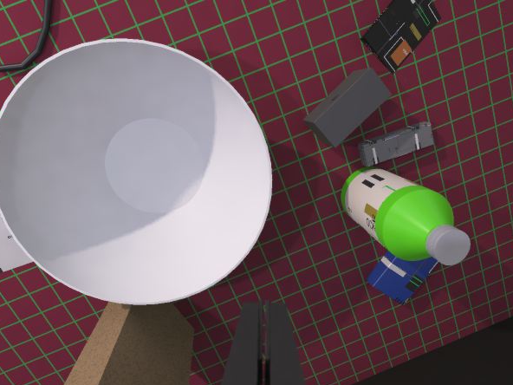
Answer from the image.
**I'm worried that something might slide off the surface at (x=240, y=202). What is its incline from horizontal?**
about 54 deg

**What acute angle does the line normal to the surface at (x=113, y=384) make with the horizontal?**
about 0 deg

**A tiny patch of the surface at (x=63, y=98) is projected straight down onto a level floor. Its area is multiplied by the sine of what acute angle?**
about 35 deg

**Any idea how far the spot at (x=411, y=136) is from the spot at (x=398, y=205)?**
about 131mm

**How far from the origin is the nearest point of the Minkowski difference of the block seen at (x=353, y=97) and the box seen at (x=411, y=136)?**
about 30mm

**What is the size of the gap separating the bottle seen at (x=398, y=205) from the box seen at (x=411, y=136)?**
about 5mm

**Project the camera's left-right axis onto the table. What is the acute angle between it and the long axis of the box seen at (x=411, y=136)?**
about 18 deg

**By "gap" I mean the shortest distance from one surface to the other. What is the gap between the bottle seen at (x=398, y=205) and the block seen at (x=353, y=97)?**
about 54mm

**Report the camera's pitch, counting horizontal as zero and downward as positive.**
about 75 deg

